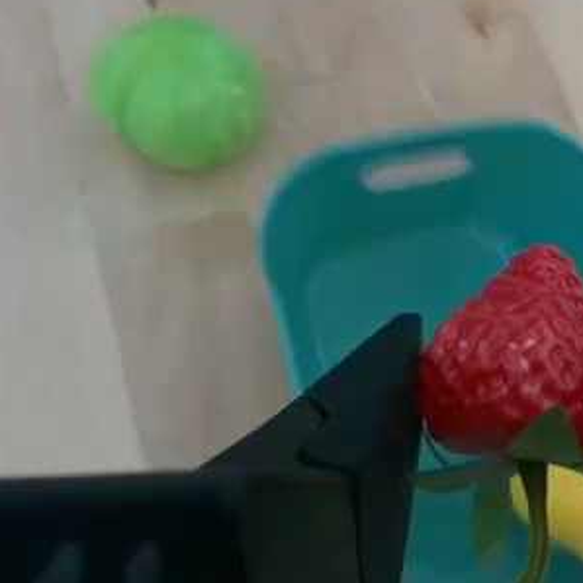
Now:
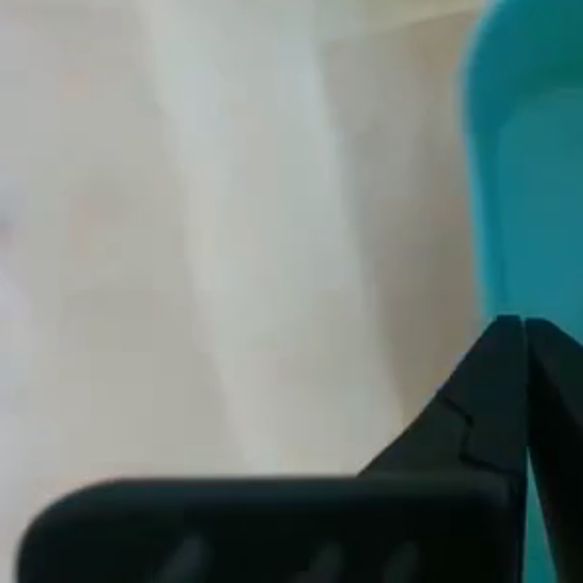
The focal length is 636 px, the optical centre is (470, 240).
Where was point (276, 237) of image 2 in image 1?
[48, 423]
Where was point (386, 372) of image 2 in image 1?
hidden
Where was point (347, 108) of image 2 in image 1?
[125, 297]
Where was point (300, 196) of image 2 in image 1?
[75, 381]
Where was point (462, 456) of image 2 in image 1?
on the gripper
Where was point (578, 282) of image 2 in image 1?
hidden
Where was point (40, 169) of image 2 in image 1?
out of view
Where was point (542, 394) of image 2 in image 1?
on the gripper
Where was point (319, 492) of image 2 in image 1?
on the gripper
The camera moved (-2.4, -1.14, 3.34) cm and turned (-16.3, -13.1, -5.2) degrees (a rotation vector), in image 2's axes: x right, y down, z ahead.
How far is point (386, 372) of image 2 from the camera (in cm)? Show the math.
Same point in image 1: hidden, so can't triangulate
Estimated depth ≈ 16.8 cm
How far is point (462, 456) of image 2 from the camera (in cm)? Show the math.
Same point in image 1: it moves with the camera, so can't triangulate
Estimated depth ≈ 6.2 cm
